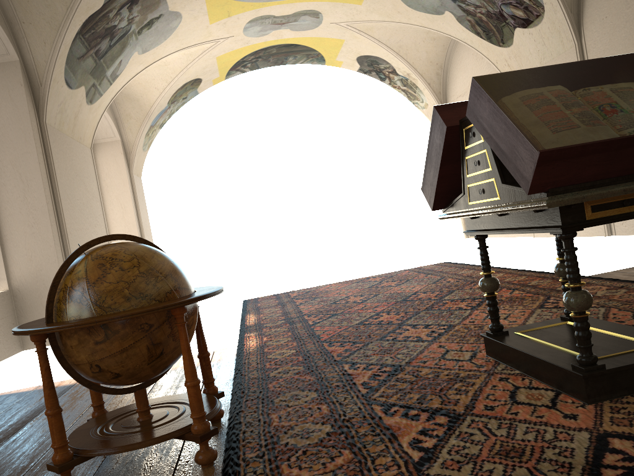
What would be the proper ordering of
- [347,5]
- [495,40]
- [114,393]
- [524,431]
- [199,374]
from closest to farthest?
[524,431], [114,393], [199,374], [495,40], [347,5]

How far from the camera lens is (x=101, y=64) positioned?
40.2 ft

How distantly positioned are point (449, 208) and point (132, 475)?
9.41ft

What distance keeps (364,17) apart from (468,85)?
404 centimetres

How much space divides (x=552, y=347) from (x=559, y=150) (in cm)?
152

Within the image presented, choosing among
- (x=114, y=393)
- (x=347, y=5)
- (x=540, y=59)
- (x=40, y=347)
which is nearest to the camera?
(x=40, y=347)

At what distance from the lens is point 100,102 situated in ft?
43.8

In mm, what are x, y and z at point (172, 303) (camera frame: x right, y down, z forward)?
(-807, 303, 3065)

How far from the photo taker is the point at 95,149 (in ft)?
58.2

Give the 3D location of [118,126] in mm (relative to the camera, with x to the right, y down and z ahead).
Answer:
(-6421, -3951, 17763)

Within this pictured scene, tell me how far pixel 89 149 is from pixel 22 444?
34.4 ft

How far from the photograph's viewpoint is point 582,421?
2.85 meters

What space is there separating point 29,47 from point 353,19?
944 centimetres

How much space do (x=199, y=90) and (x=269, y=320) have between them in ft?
45.3

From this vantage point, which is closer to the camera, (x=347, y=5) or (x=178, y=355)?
(x=178, y=355)

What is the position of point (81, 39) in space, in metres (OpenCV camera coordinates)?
(-4.63, -4.10, 10.79)

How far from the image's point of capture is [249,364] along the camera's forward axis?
5554 millimetres

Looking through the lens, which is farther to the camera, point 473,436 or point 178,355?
point 178,355

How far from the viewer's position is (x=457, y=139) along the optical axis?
153 inches

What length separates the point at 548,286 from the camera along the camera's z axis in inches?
274

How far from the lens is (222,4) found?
13.9 m

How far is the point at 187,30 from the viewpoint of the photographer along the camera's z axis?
1440 cm

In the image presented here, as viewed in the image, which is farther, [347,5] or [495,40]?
[347,5]
